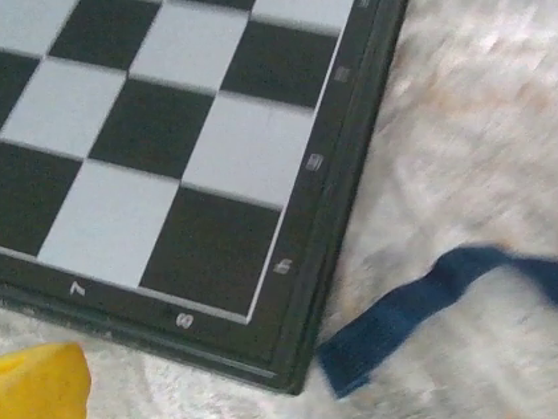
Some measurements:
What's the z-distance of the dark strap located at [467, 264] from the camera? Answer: The distance from the camera to the dark strap located at [467, 264] is 20 cm.
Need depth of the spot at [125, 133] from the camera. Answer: Along the camera's viewing axis, the spot at [125, 133] is 20 cm out.
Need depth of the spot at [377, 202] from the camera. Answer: As far as I can tell, the spot at [377, 202] is 22 cm from the camera.
